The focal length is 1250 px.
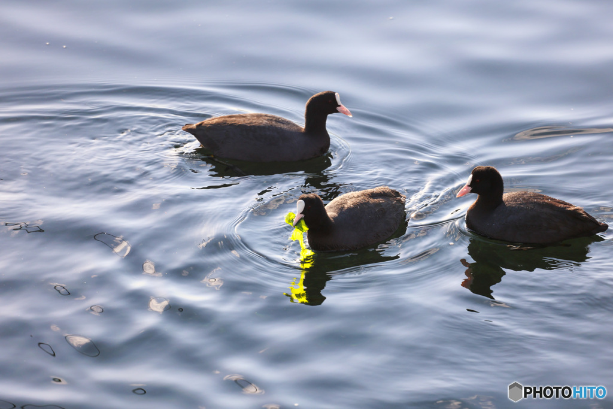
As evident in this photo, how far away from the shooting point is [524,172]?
18078mm

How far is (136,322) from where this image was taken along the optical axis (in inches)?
484

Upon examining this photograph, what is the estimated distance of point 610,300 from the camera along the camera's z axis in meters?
13.0

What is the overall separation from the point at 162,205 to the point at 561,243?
5.21 metres

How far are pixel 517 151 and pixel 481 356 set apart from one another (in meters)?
7.94

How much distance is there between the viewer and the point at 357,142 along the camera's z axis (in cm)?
2037

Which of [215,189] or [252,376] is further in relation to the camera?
[215,189]

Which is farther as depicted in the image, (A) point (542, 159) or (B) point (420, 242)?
(A) point (542, 159)

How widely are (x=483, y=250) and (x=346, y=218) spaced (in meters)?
1.73

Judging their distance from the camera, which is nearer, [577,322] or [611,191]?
[577,322]

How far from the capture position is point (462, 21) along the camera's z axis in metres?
25.9

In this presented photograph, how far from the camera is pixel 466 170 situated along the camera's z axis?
18.2 metres

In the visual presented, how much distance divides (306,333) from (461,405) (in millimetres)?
2102

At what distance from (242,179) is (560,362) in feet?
25.2

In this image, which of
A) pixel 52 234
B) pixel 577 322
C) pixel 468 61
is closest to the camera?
pixel 577 322

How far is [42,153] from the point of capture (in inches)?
746

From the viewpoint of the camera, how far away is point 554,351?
11719 mm

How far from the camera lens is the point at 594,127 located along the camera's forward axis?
2008 cm

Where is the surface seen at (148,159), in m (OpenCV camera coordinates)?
(-2.36, -0.67, 18.80)

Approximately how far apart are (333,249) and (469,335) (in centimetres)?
305

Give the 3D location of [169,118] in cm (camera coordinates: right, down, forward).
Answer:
(-233, -145, 2125)

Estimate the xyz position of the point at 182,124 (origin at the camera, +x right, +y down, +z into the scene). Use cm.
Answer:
(-209, -135, 2106)

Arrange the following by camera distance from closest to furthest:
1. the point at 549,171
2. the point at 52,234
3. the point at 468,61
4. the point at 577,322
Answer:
the point at 577,322
the point at 52,234
the point at 549,171
the point at 468,61
